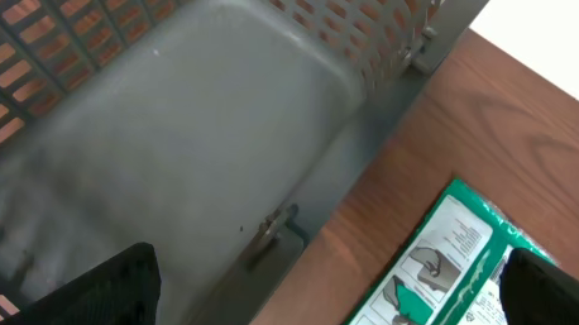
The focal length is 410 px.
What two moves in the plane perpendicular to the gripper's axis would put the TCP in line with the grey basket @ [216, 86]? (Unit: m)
0.128 m left, 0.089 m down
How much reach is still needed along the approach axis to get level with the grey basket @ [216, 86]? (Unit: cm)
35.1 cm
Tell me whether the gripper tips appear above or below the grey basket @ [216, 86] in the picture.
below
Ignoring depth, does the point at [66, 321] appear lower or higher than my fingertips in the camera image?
lower
